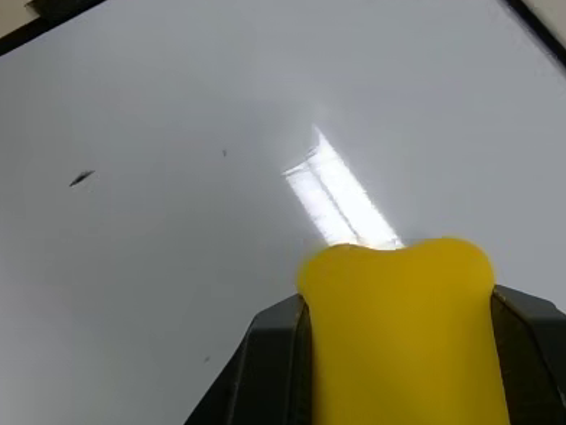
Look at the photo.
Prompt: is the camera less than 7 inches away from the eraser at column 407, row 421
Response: yep

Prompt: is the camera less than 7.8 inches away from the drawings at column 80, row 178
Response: yep

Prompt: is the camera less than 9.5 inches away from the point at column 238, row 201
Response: yep

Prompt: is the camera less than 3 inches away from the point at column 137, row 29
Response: nope

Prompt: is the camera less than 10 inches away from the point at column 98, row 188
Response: yep

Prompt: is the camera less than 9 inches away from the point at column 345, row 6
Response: yep

